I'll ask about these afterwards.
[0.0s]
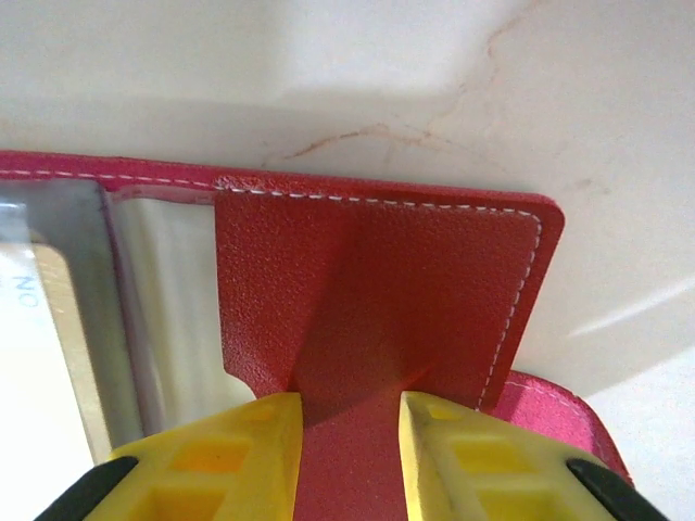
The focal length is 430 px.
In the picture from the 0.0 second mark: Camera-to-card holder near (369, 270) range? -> The camera is 7.4 centimetres from the card holder near (369, 270).
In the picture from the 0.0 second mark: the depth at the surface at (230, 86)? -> It's 6.2 centimetres away.
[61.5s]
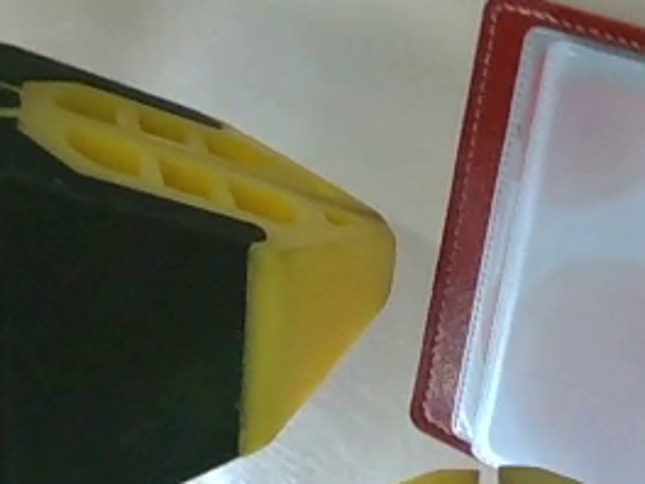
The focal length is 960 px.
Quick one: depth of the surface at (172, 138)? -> That's 16.2 centimetres.
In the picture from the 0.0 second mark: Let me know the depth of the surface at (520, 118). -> 6.7 centimetres, roughly.
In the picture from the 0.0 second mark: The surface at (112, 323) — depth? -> I'd say 7.4 centimetres.
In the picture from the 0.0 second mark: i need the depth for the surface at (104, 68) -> It's about 6.0 centimetres away.
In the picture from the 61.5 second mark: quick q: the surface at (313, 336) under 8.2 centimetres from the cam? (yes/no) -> no
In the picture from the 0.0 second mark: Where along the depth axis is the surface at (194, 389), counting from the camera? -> Depth: 8.7 centimetres.
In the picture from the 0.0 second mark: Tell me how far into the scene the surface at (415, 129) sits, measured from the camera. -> The depth is 6.7 centimetres.
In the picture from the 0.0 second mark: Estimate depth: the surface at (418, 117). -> That's 6.6 centimetres.
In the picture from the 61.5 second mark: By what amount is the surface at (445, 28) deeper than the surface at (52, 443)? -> It's 6.4 centimetres farther away.
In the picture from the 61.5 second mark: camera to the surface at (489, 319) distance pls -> About 20.2 centimetres.
